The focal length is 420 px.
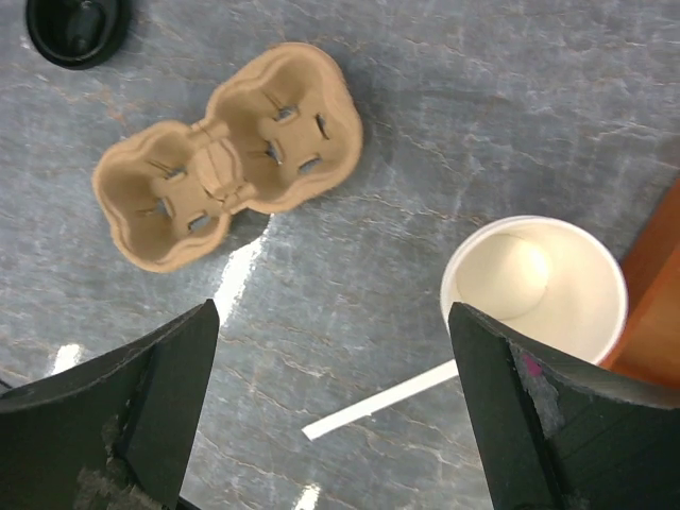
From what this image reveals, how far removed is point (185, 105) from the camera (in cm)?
34.8

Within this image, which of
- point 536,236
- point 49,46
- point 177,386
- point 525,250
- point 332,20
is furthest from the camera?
point 49,46

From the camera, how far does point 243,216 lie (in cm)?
34.9

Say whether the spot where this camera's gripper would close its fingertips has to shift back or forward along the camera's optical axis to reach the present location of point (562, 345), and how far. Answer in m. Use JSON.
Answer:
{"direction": "forward", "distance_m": 0.082}

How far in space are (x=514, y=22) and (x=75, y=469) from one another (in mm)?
345

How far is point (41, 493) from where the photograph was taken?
64mm

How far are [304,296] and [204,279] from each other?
0.299 ft

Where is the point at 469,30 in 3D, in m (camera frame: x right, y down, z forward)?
(0.095, -0.164, 0.299)

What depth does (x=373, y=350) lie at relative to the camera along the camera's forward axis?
1.115 feet

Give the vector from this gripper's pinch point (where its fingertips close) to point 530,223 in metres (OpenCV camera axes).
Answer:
(0.104, -0.038, 0.071)

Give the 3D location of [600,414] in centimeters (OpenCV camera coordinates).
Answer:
(4.2, 2.5, 6.5)

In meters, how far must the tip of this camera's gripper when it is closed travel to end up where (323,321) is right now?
0.20

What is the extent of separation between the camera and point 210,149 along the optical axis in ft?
0.98

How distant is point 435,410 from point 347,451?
84 mm

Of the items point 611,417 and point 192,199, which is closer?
point 611,417

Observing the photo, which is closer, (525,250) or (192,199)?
(525,250)

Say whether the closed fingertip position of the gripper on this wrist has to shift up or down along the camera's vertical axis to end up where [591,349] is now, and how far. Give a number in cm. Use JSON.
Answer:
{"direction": "down", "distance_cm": 2.7}

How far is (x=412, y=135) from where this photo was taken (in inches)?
12.39

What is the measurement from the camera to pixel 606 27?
11.09 inches

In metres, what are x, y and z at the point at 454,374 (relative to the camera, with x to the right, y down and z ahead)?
(0.091, 0.093, 0.326)

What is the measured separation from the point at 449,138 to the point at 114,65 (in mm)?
292

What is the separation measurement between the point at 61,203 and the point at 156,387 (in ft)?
1.20

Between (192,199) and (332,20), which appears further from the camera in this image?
(192,199)

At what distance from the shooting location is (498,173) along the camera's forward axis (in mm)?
306

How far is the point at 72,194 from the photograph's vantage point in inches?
14.94

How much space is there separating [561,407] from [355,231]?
26.1cm

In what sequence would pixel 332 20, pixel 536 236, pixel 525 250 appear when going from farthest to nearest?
pixel 332 20, pixel 525 250, pixel 536 236
